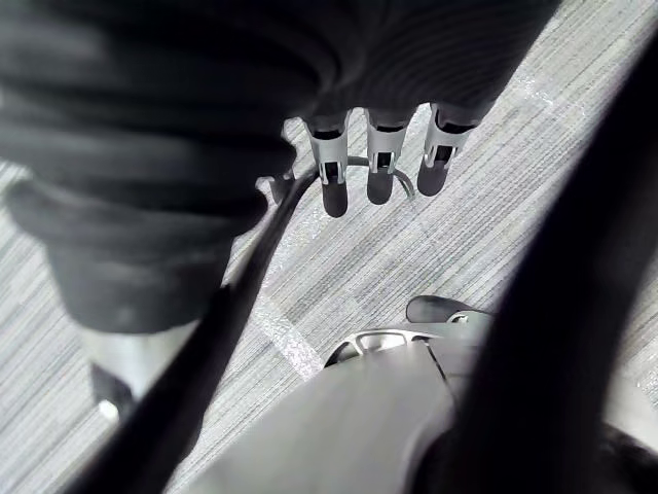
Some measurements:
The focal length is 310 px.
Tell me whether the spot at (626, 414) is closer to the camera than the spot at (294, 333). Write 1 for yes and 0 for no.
1
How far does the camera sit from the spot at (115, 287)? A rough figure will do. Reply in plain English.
0.06 m, roughly.
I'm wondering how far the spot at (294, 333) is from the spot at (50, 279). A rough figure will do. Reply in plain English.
They're about 0.61 m apart.
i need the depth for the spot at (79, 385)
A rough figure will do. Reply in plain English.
I'd estimate 0.68 m.
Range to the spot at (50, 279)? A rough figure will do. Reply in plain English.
Around 0.72 m.
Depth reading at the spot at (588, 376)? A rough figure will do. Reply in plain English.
Close to 0.14 m.
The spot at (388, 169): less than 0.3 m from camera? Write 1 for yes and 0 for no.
1
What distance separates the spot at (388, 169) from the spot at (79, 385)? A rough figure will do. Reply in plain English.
approx 0.84 m
